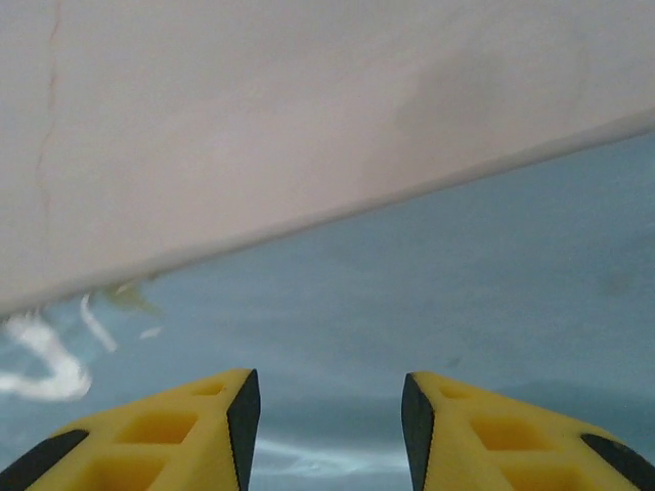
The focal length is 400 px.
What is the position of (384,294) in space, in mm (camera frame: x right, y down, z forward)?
(26, 21, 176)

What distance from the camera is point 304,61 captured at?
15.2 centimetres

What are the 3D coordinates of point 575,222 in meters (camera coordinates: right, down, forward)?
(0.091, -0.008, 0.144)

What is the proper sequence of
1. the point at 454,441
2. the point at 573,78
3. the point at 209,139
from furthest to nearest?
the point at 209,139 > the point at 573,78 > the point at 454,441

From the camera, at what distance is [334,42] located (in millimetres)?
147

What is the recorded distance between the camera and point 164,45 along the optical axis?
0.544ft

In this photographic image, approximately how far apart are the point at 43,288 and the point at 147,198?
105 millimetres

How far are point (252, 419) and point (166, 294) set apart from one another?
0.142 meters

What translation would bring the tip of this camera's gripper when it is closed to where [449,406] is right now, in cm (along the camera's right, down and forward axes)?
(2.1, -0.5, -2.2)

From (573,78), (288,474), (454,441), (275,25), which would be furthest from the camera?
(288,474)

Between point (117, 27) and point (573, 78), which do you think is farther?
point (117, 27)

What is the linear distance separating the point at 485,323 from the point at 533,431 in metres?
0.108

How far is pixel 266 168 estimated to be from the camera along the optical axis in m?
0.171

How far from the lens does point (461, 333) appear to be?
0.172 m

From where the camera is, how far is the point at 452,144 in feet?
0.484

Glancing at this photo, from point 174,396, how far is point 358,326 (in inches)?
4.65

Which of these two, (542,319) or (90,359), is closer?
(542,319)

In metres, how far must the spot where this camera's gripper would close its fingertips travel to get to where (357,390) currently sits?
0.111

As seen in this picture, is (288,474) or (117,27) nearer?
(117,27)

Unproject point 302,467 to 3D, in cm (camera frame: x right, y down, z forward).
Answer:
(-1.3, 12.6, 22.7)

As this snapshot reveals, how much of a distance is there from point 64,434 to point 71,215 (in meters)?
0.182

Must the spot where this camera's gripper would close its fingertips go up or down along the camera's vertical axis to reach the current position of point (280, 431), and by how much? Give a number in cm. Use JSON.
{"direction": "down", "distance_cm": 6.9}

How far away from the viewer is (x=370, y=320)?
7.18 inches

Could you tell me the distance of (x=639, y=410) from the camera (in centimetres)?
16.1

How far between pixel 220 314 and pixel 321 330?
0.178ft

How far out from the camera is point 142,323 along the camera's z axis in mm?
224

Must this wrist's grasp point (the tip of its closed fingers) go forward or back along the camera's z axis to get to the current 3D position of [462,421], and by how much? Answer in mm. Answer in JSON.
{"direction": "back", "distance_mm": 27}
